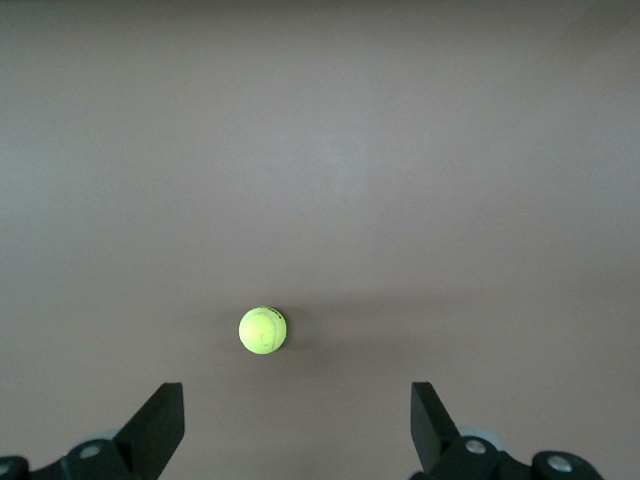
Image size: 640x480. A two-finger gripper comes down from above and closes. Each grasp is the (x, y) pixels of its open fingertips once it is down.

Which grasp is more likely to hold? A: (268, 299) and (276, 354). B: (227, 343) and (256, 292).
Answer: A

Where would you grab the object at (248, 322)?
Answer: [[238, 311], [289, 344]]

